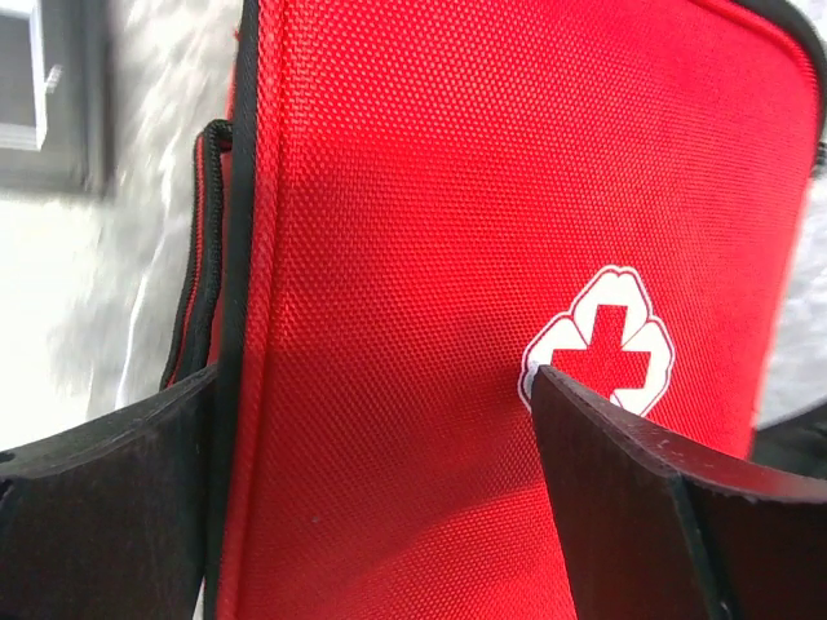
Q: Fingertips to the red cross at pixel 601,349: how far? No need to be exact.
A: 7 cm
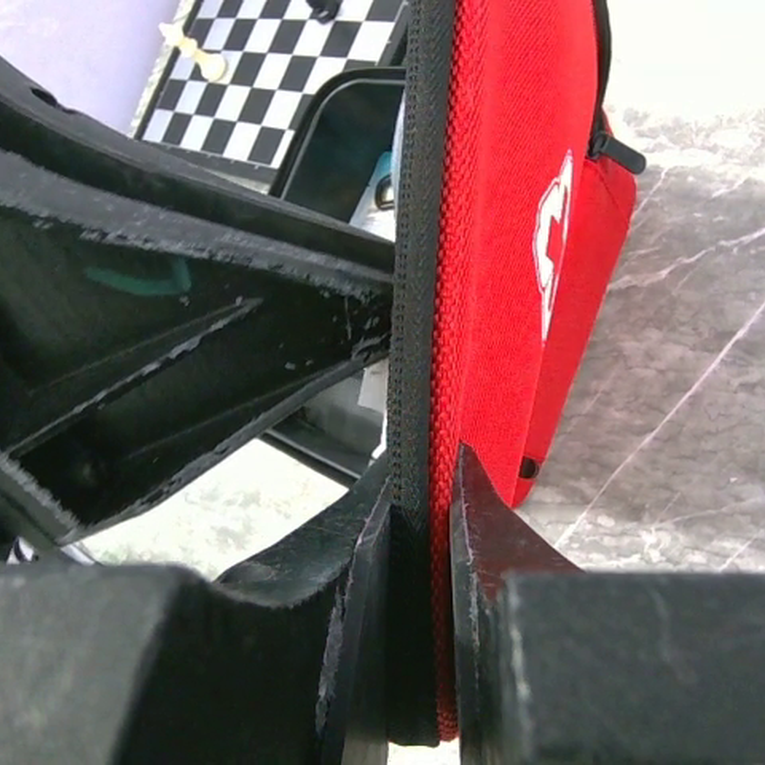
Q: Fingertips to the red lid at pixel 504,193: how far? No need to be exact.
A: 6 cm
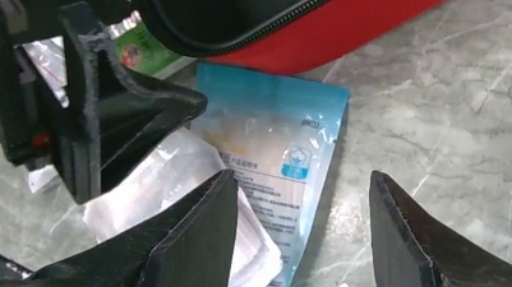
Q: Fingertips to the blue packet at pixel 277,135: how far? No need to be exact.
A: 13 cm
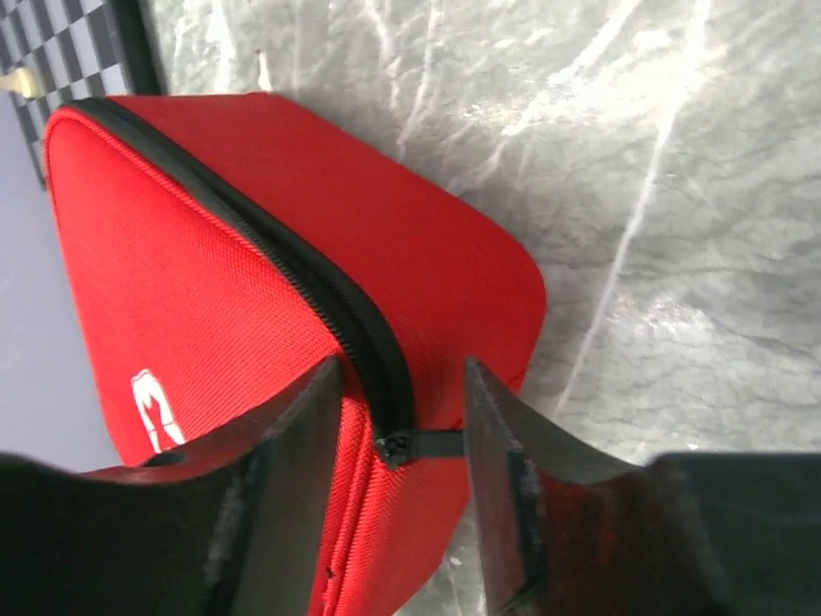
Q: Fingertips to the black zipper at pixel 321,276: how far? No need to be exact.
A: 4 cm
